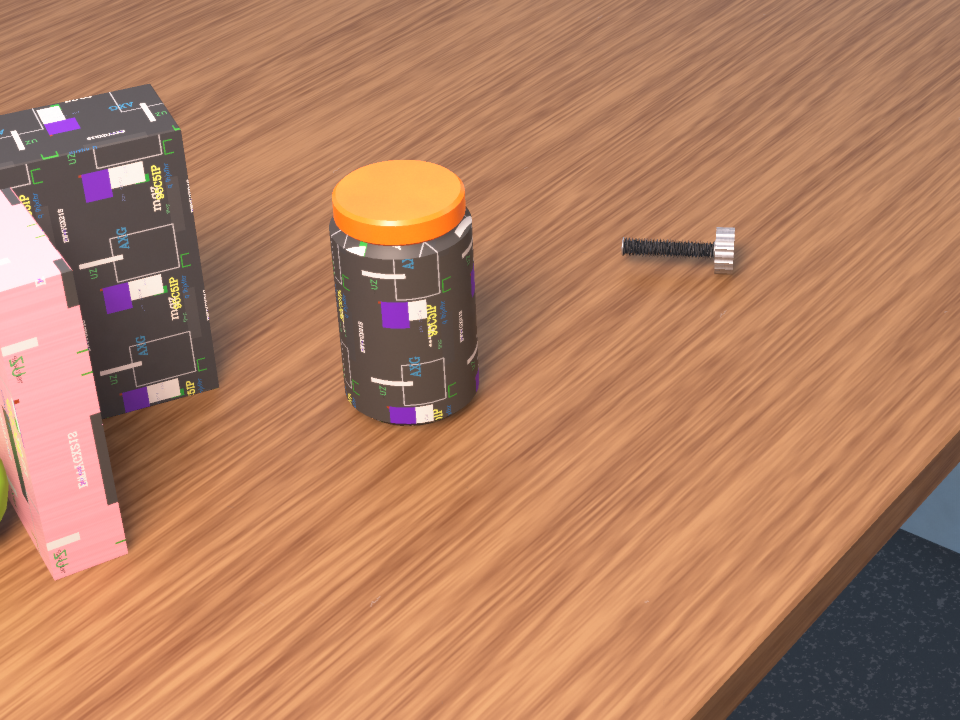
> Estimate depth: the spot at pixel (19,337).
79.2 centimetres
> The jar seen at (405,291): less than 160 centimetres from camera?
Yes
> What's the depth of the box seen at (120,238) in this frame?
92.6 centimetres
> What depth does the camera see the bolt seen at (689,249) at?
107.7 centimetres
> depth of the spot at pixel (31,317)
79.0 centimetres
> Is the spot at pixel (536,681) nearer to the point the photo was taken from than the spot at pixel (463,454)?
Yes
